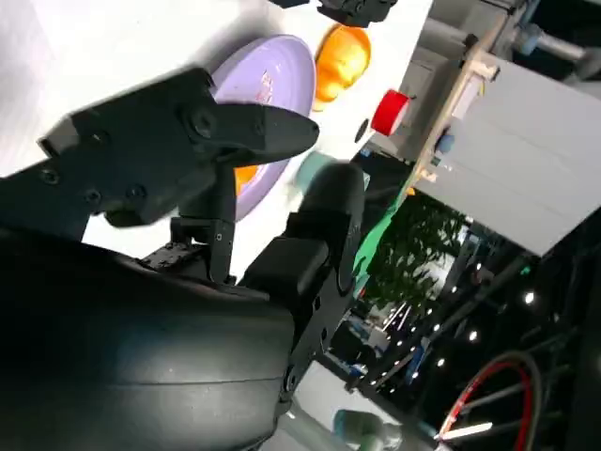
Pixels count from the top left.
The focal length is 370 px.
I need the actual distance from the spot at pixel <182, 65> to the spot at pixel <146, 234>, not the on-screen one. (Unit: centimetres) Return JSON.
Answer: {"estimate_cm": 14.7}
Figure out whether the spot at pixel <146, 234> or the spot at pixel <182, 65> is nearer the camera. Return JSON.
Answer: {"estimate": "spot at pixel <182, 65>"}
